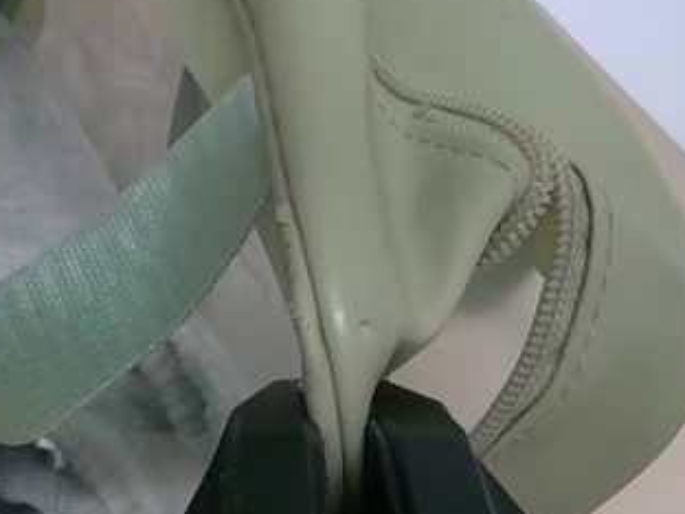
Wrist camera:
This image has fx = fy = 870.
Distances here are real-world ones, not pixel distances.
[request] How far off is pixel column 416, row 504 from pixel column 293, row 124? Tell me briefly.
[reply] Estimated: 4.5 cm.
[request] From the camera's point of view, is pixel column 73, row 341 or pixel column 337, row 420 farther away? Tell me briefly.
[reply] Pixel column 73, row 341, by depth.
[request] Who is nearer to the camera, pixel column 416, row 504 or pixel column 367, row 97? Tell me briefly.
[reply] Pixel column 416, row 504 sits closer.
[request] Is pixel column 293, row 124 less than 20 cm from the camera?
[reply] yep
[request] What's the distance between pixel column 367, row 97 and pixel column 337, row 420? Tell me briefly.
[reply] Looks like 4.0 cm.
